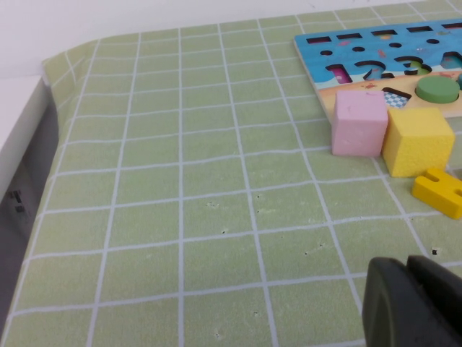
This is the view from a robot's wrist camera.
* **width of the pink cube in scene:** 4 cm
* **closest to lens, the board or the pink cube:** the pink cube
